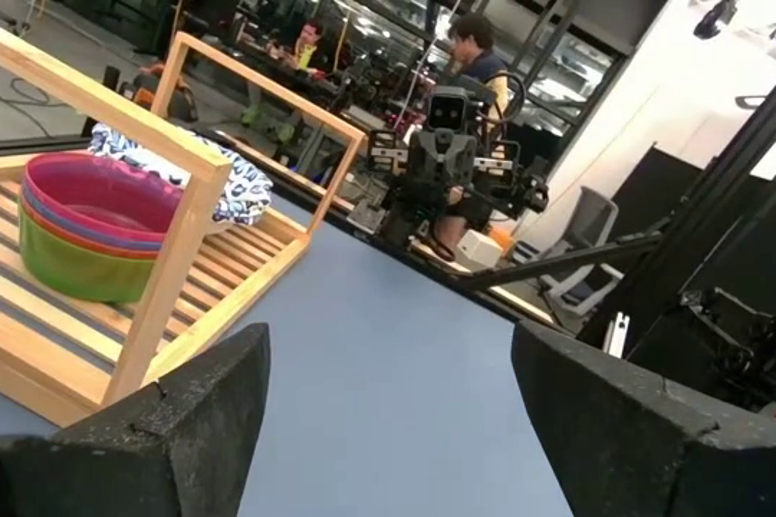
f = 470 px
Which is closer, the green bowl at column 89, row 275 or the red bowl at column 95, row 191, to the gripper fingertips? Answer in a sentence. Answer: The green bowl is nearer.
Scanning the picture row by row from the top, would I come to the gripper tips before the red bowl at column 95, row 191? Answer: No.
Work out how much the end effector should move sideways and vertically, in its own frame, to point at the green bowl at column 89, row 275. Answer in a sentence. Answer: Move the gripper 0.201 m to the left and 0.068 m down.
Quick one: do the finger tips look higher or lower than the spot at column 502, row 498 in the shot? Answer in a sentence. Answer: The finger tips are higher in the shot.
